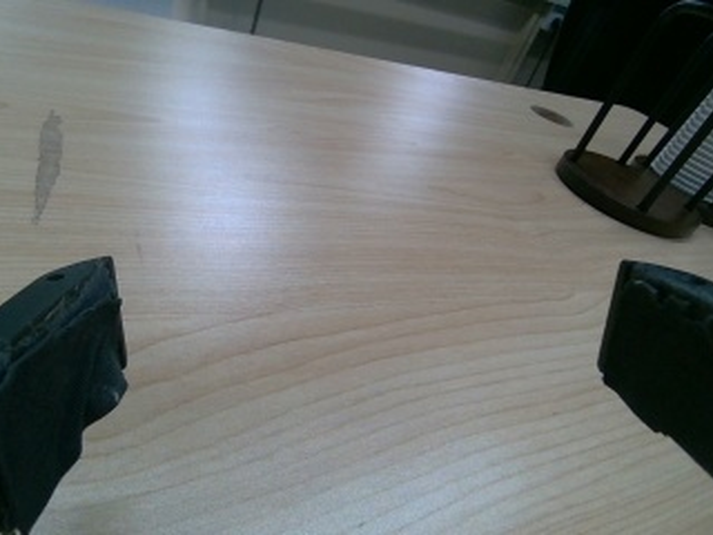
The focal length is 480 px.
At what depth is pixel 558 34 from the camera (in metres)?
1.58

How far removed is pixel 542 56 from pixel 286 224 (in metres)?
1.88

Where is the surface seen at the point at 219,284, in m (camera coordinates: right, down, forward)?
(-0.051, 0.006, 0.175)

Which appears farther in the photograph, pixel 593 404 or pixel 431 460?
pixel 593 404

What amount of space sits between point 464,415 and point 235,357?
0.08 meters

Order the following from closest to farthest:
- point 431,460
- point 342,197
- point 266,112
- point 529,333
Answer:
point 431,460 → point 529,333 → point 342,197 → point 266,112

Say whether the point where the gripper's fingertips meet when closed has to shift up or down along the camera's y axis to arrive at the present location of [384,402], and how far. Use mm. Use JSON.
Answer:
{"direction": "down", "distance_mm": 38}

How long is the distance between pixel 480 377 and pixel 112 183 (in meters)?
0.17

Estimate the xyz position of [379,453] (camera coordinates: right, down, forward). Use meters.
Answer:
(0.007, 0.055, 0.144)

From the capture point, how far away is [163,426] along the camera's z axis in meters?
0.13

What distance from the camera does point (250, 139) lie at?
0.27 meters

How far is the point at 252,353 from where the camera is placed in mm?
156

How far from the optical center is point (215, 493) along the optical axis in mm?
119

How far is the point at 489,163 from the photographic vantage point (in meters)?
0.36

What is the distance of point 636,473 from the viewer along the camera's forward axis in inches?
6.87

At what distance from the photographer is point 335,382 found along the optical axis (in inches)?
6.26

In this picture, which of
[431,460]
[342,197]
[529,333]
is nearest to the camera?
[431,460]

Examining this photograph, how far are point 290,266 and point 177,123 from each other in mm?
123

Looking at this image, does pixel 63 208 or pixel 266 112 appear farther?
pixel 266 112

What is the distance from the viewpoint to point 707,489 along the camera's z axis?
18.1 cm

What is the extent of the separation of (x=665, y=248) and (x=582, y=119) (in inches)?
11.32

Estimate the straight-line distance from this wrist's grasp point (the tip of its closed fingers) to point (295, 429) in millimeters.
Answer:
53

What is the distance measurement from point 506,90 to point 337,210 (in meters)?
0.41

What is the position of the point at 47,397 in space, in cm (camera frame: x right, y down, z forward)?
(-4.3, 1.8, 6.2)

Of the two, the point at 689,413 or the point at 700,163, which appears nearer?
the point at 689,413

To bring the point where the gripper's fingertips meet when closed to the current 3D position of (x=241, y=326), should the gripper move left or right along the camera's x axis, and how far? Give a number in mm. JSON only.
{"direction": "left", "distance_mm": 39}

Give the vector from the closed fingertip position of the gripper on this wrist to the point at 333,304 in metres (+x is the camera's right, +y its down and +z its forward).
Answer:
(-0.009, 0.008, 0.075)
